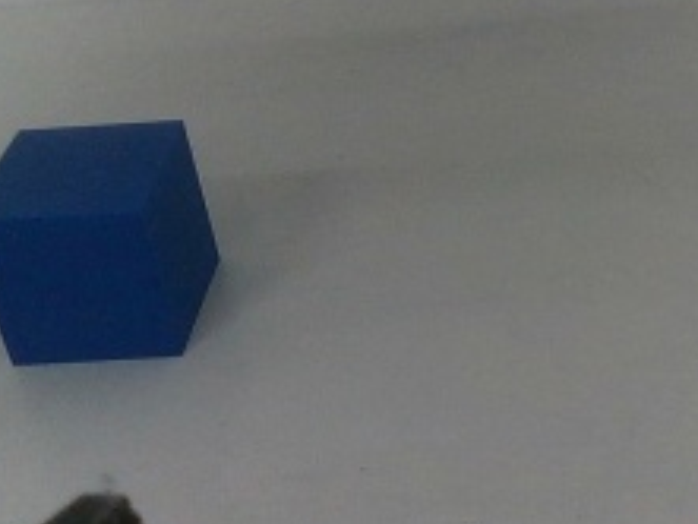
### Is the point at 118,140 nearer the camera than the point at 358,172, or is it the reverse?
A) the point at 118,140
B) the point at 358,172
A

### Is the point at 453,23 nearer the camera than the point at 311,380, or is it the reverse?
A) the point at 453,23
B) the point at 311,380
B

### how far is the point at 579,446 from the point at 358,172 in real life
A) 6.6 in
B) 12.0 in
A

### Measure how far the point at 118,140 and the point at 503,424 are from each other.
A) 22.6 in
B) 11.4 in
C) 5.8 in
C

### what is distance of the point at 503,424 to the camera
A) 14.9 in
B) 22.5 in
A

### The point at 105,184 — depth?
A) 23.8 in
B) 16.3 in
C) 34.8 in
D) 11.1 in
B

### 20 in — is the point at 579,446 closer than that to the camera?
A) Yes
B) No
A

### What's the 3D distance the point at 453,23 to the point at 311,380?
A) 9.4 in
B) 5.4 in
A

